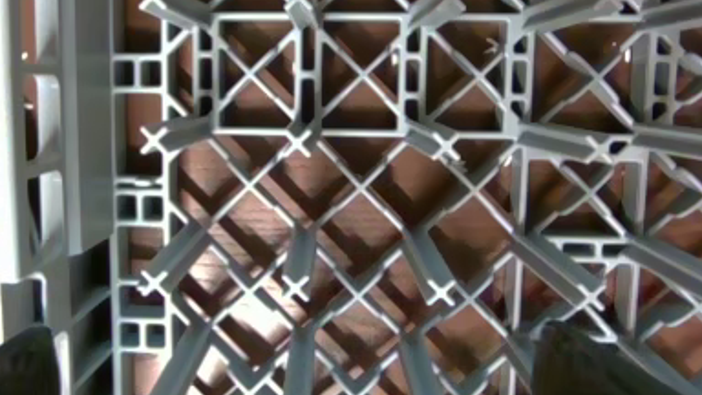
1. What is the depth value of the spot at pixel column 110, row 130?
The depth is 0.29 meters.
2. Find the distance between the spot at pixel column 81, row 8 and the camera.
About 0.25 meters from the camera.
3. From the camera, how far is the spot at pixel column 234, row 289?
Its depth is about 0.31 meters.
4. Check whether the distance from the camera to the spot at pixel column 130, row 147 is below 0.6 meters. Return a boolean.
True
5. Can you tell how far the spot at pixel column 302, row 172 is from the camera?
Roughly 0.30 meters from the viewpoint.
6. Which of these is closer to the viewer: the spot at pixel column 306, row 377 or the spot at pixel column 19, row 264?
Pretty sure it's the spot at pixel column 19, row 264.
